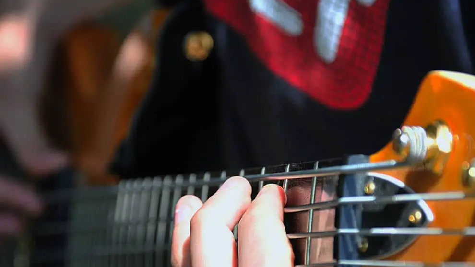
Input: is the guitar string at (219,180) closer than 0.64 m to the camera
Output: yes
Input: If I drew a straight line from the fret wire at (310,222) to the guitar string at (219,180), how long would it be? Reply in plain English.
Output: In the real scene, the fret wire at (310,222) and the guitar string at (219,180) are separated by 0.071 m, point to point.
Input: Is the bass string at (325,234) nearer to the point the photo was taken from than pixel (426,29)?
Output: yes
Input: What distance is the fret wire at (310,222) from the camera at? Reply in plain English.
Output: Seen from the camera, the fret wire at (310,222) lies at a depth of 0.299 m.
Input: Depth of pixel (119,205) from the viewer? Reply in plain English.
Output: Seen from the camera, pixel (119,205) lies at a depth of 0.495 m.
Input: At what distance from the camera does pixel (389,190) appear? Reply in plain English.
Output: The range from the camera to pixel (389,190) is 0.299 m.
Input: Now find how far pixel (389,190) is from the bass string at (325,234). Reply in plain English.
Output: The bass string at (325,234) and pixel (389,190) are 0.028 m apart.
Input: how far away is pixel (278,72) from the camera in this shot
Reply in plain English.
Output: Measured from the camera, pixel (278,72) is 0.413 m away.
